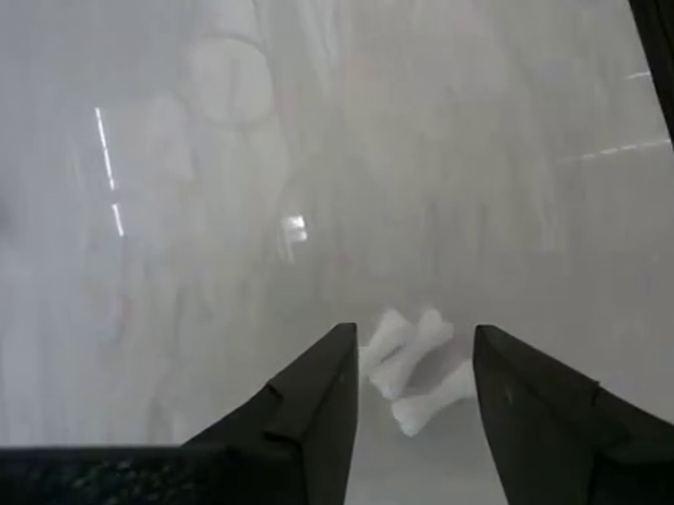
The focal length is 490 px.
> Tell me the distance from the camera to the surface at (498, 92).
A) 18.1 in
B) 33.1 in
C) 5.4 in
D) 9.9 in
C) 5.4 in
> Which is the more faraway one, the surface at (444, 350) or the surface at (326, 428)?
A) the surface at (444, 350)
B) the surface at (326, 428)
A) the surface at (444, 350)
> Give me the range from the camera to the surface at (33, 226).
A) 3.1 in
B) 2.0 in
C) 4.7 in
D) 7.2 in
C) 4.7 in
